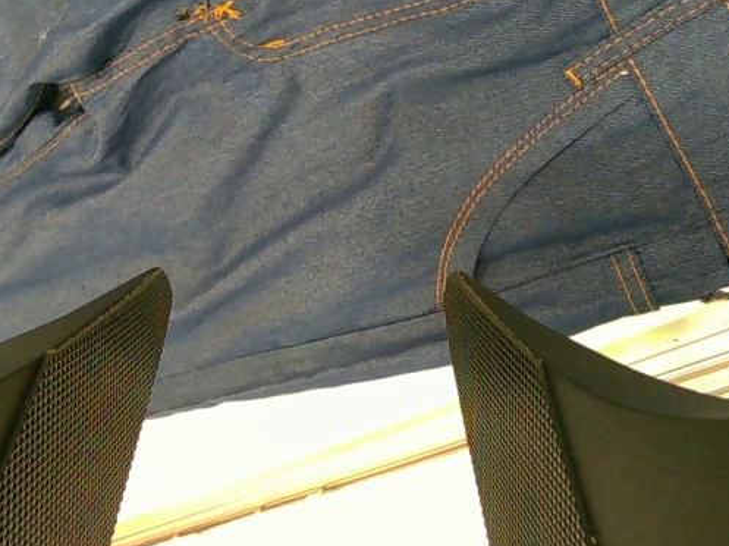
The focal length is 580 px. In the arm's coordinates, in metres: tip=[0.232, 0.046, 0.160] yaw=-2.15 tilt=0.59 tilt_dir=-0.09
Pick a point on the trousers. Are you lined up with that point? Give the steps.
Trousers: at (310, 87)
Going straight down, the gripper lands at: (409, 146)
Offset right in the image ≈ -0.051 m
Offset up in the image ≈ 0.025 m
Image right, in the arm's axes = (cos(yaw), sin(yaw)) = (cos(-2.15), sin(-2.15)) = (-0.547, -0.837)
Image up, in the arm's axes = (-sin(yaw), cos(yaw)) = (0.837, -0.547)
Move = offset right × image right + offset up × image up = -0.051 × (-0.547, -0.837) + 0.025 × (0.837, -0.547) = (0.049, 0.029) m
Target = tip + move = (0.232, 0.046) + (0.049, 0.029) = (0.281, 0.075) m
Length of the move = √(0.049² + 0.029²) = 0.057 m
Lined up (within 0.02 m)? 0.057 ≥ 0.02, so no
